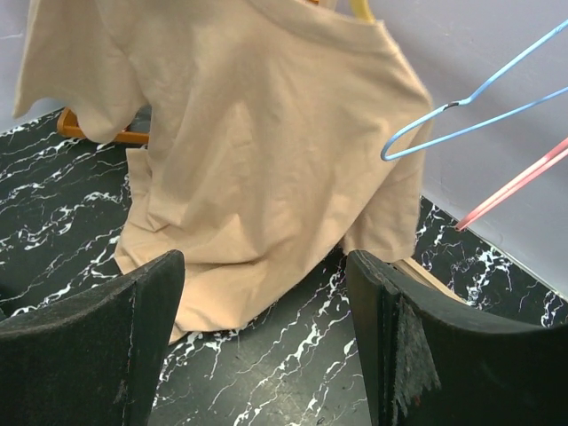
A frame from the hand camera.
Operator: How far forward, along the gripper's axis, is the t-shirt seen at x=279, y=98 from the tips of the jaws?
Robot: Still 257 mm.
